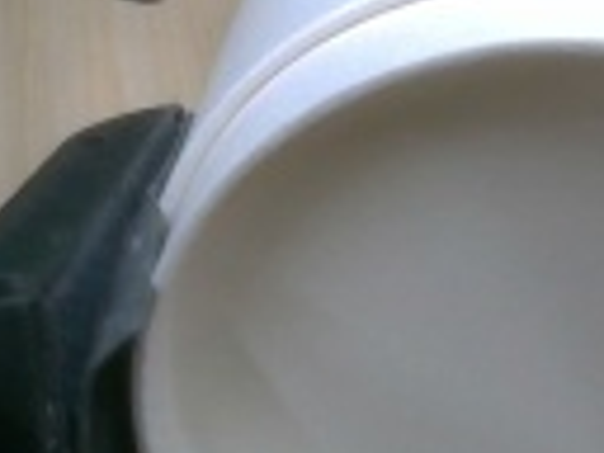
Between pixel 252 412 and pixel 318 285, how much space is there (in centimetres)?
1.1

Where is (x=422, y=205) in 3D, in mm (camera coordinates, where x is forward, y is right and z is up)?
(63, 7, 1)

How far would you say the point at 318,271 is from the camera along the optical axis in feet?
0.217

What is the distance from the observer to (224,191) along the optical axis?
62 millimetres

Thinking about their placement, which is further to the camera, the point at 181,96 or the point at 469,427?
the point at 181,96

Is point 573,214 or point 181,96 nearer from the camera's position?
point 573,214

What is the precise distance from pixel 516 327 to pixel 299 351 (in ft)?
0.047

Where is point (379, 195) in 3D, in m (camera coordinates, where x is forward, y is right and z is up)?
(0.063, 0.005, 0.002)

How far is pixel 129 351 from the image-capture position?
7.1 centimetres

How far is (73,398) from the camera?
6.8cm

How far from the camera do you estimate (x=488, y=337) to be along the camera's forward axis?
67mm

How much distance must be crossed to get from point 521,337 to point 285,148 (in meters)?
0.020

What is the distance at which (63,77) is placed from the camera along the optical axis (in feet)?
1.024

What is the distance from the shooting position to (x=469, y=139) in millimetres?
60

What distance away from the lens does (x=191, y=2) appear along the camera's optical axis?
1.126 ft
